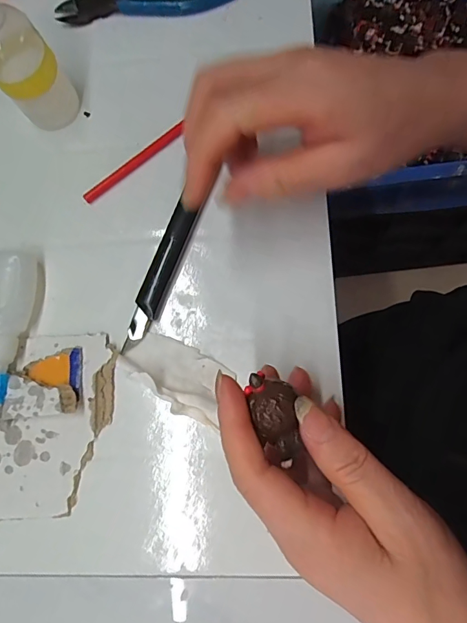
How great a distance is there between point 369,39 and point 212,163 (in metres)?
0.573

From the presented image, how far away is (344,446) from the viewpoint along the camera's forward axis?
0.190m

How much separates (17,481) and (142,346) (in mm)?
107

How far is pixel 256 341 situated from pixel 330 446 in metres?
0.091

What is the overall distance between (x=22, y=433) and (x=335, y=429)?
0.185 metres

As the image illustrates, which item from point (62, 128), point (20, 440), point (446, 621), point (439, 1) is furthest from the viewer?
point (439, 1)

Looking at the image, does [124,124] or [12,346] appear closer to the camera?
[12,346]

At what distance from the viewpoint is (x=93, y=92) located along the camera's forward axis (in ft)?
0.990

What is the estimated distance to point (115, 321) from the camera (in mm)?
271

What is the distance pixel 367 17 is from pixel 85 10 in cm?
50.9

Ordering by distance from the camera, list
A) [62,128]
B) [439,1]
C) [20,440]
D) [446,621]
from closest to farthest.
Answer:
[446,621] < [20,440] < [62,128] < [439,1]

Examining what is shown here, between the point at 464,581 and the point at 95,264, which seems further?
the point at 95,264

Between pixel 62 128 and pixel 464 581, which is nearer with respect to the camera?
pixel 464 581

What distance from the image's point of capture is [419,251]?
0.894m

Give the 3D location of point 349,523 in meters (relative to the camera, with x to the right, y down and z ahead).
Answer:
(0.047, 0.087, 0.181)

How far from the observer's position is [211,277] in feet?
0.901

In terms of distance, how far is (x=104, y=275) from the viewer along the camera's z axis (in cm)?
27.7

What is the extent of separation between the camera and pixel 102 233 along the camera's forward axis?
0.922 feet

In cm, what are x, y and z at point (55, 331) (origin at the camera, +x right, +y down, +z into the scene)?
(-11.2, 1.3, 27.3)

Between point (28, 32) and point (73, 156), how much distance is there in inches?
2.84

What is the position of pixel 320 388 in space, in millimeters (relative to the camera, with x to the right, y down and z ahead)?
(50, 44, 255)

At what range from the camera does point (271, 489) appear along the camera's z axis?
17.9 centimetres

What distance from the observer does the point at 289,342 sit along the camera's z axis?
0.873ft
